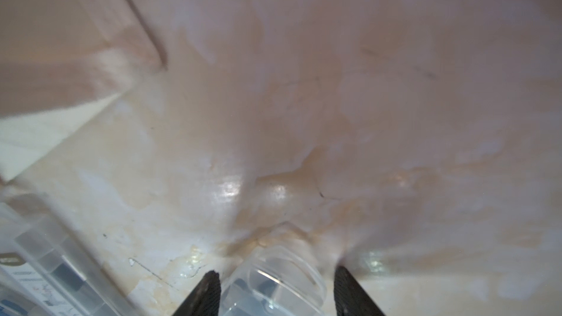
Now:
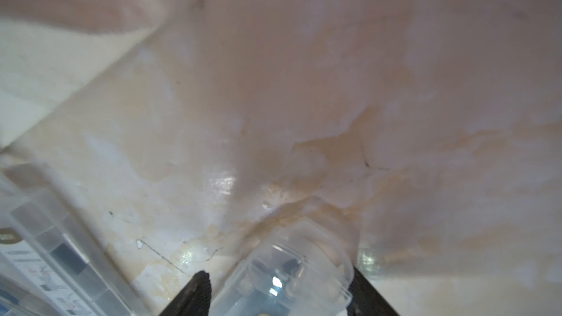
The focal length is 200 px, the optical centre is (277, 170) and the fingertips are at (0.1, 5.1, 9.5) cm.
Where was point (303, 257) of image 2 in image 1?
[279, 277]
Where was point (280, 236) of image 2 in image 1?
[259, 257]
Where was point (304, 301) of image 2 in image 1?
out of view
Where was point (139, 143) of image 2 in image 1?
[123, 177]
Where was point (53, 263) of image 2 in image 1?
[54, 282]
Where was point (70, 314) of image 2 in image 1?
out of view
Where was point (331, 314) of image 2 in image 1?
out of view
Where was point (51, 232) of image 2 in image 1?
[51, 253]
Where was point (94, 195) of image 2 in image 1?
[89, 219]
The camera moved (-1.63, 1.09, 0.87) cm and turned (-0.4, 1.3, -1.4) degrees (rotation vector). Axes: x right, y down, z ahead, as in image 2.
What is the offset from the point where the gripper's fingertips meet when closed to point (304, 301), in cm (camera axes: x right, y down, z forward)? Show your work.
Match in image 1: out of view, so can't triangulate
Estimated depth: about 7.9 cm
Right of the camera: about 1.1 cm
Down from the camera: about 4.9 cm
Offset = (right, down, depth) - fingertips = (1.1, 4.9, 7.9) - (0.1, 5.1, 9.5) = (1.0, -0.2, -1.6) cm
Would the fingertips close on that exact spot? yes
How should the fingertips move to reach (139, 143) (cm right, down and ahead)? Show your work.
Match in image 1: (123, 177)
Lens distortion: small, but non-square pixels can throw off triangulation
Estimated depth: about 8.1 cm
Right of the camera = (x - centre x) * depth / focal length = (139 - 277) * 8.1 / 200 = -5.6 cm
Down from the camera = (y - centre y) * depth / focal length = (143 - 170) * 8.1 / 200 = -1.1 cm
Offset = (right, down, depth) - fingertips = (-5.6, -1.1, 8.1) - (0.1, 5.1, 9.5) = (-5.7, -6.2, -1.4) cm
Would the fingertips close on that exact spot? no
